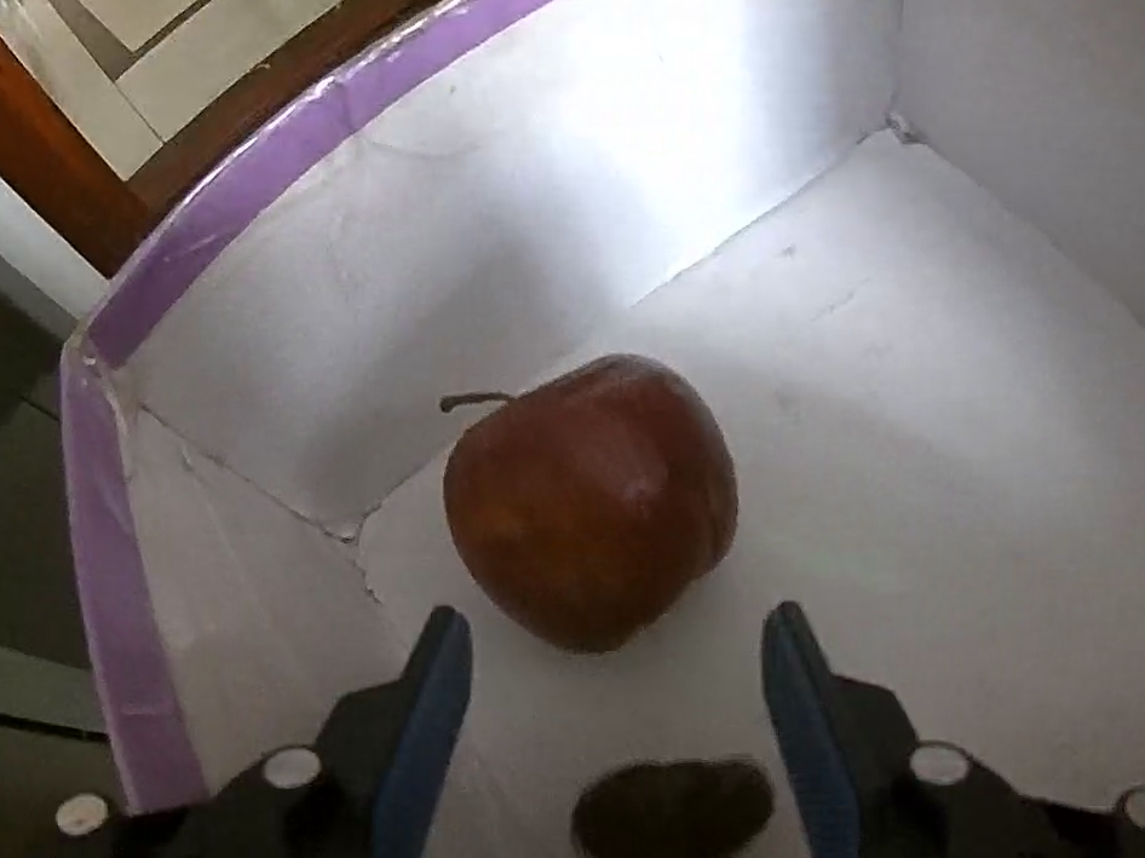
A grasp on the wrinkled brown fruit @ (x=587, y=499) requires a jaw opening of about 6.0 centimetres.
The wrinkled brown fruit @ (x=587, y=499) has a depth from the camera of 14.0 centimetres.
